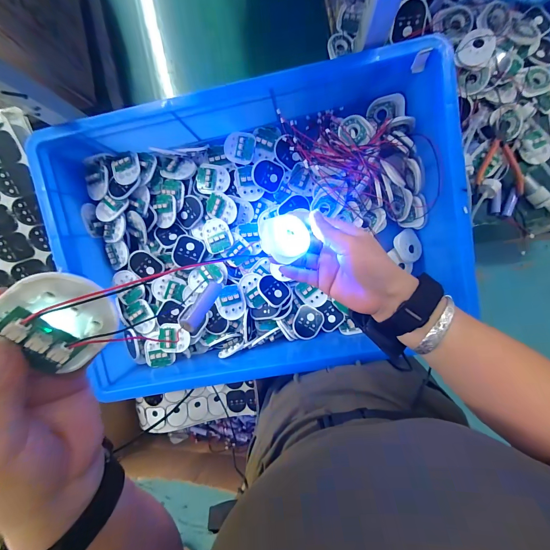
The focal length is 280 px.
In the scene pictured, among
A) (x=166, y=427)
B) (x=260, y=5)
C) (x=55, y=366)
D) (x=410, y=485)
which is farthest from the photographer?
(x=166, y=427)

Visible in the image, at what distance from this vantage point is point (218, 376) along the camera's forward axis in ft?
1.628

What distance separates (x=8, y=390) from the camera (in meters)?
0.130

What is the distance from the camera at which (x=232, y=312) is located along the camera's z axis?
0.483 meters

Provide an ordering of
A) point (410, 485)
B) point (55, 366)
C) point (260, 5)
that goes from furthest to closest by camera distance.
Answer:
point (260, 5) → point (410, 485) → point (55, 366)

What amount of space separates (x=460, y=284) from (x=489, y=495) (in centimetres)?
27.8

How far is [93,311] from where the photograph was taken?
14.4cm

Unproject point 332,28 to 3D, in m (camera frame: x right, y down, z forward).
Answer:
(0.103, -0.439, 0.507)

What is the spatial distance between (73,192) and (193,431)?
61.2 centimetres

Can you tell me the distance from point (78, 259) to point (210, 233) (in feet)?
0.677

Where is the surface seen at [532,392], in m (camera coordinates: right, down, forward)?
(0.218, 0.099, 0.238)

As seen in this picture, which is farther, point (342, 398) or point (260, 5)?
point (260, 5)

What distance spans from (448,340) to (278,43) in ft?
1.882

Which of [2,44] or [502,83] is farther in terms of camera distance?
[502,83]

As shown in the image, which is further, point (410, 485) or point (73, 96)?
point (73, 96)

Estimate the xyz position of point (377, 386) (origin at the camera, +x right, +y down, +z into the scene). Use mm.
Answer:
(128, 140, 354)

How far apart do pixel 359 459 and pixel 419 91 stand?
1.575 feet

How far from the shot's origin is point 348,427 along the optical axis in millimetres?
262

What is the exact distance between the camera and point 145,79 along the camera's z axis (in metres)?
0.563

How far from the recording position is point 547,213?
1.599 feet

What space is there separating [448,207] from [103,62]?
65.7 centimetres

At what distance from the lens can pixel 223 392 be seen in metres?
0.690

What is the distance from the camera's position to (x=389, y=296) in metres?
0.262
